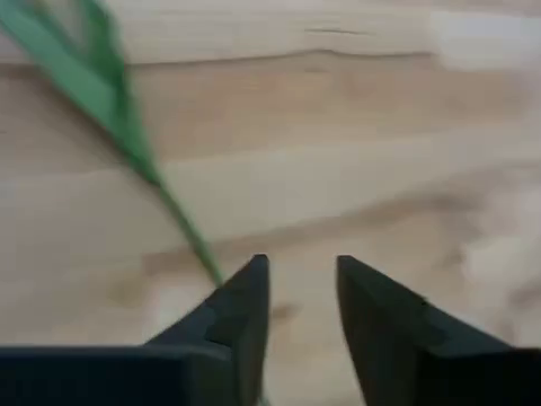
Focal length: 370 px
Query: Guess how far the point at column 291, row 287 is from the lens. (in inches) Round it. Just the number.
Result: 8
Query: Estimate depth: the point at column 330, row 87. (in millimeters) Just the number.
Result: 222
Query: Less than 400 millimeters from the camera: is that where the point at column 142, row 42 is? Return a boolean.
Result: True
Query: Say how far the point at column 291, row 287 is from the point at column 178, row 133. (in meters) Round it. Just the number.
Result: 0.10
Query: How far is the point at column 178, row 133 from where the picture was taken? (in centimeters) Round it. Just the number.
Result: 18
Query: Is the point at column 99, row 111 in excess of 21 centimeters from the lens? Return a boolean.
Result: False
